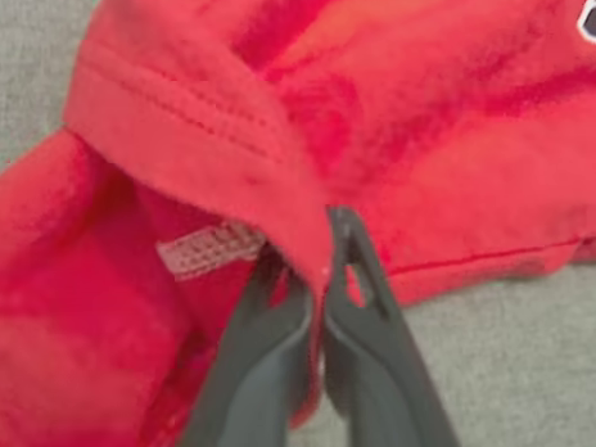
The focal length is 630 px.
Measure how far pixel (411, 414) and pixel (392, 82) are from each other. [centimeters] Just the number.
11.1
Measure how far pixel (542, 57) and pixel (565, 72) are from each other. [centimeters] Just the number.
1.1
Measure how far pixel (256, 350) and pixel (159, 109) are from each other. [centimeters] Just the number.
5.5
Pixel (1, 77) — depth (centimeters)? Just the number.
15.3
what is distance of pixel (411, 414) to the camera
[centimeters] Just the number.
7.1
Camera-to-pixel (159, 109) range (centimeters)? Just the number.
11.4
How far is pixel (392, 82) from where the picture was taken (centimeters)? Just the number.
16.4
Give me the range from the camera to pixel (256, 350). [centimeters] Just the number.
7.8
